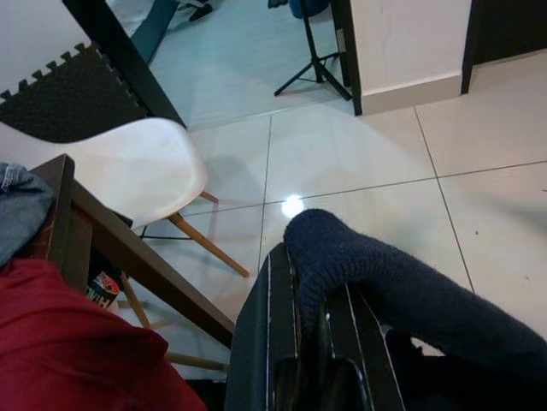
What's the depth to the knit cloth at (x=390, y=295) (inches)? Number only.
3.3
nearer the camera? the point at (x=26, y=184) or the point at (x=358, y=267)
point at (x=358, y=267)
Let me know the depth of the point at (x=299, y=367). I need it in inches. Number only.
2.6
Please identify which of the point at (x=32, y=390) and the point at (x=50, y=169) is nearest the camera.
point at (x=32, y=390)
